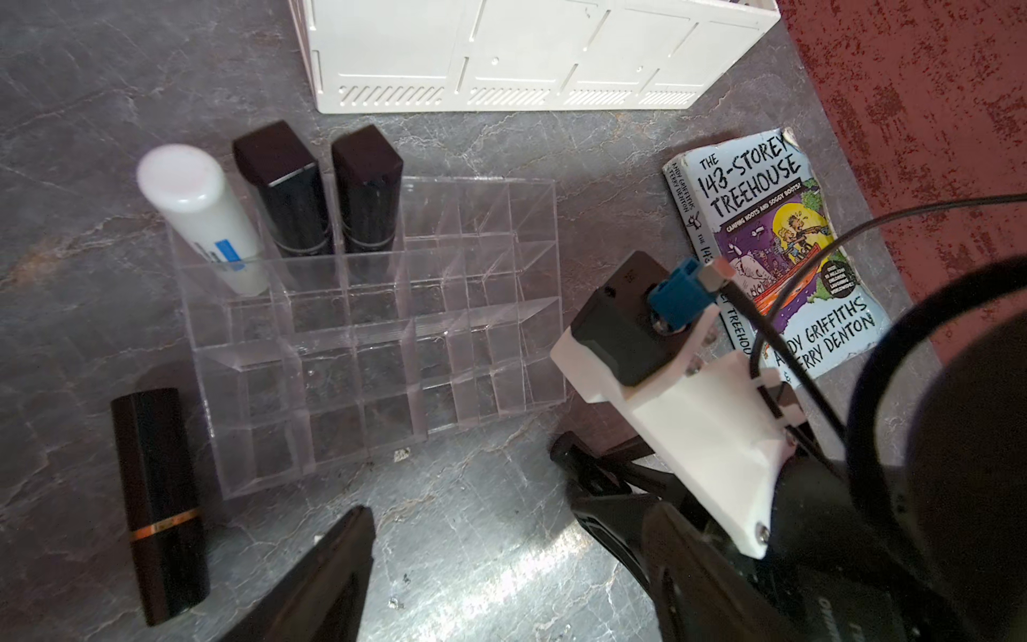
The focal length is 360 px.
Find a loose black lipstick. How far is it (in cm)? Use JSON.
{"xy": [157, 500], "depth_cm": 13.5}
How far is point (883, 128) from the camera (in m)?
0.467
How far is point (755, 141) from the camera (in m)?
0.317
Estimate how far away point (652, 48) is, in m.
0.252
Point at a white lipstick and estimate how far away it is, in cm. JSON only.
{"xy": [199, 215], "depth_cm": 9.9}
